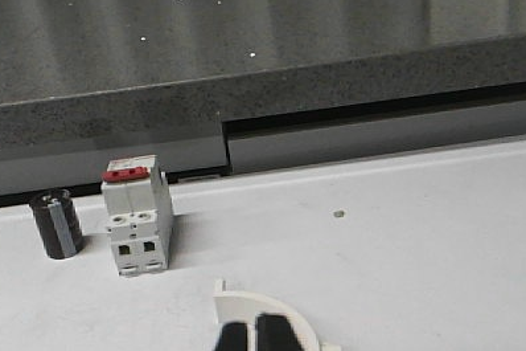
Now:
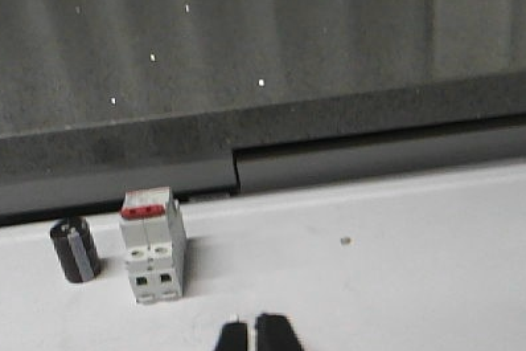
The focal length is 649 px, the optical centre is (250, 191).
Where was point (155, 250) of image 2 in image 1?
[138, 216]
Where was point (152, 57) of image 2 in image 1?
[142, 39]
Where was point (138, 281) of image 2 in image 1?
[120, 250]
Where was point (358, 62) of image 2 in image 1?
[352, 36]
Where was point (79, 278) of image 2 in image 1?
[61, 254]
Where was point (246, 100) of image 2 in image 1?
[236, 69]
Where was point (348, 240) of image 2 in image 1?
[341, 213]
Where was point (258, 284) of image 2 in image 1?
[247, 254]
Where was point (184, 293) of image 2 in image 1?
[169, 265]
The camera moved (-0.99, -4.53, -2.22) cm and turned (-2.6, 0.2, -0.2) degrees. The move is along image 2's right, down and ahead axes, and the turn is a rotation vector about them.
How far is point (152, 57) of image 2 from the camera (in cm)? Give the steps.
Same point in image 1: (142, 39)
Lens distortion: small
Without the rotation = (142, 39) rotated by (2.6, -0.2, 0.2) degrees = (139, 7)
Parallax in y = 7 - 57 = -50 px
Pixels from centre = 7 - 191 = -184 px
Depth = (focal length × move down - pixels from centre × move ahead) / parallax = (649 × (-4.53) - (-184) × (-2.22)) / (-50) = (-2939.97 - 408.48) / (-50) = -3348.45 / (-50) = 67.0 cm
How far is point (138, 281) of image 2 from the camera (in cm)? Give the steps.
Same point in image 1: (120, 250)
Lens distortion: small
Without the rotation = (120, 250) rotated by (2.6, -0.2, 0.2) degrees = (118, 220)
Parallax in y = 220 - 281 = -61 px
Pixels from centre = 220 - 191 = 29 px
Depth = (focal length × move down - pixels from centre × move ahead) / parallax = (649 × (-4.53) - 29 × (-2.22)) / (-61) = (-2939.97 - (-64.38)) / (-61) = -2875.59 / (-61) = 47.1 cm
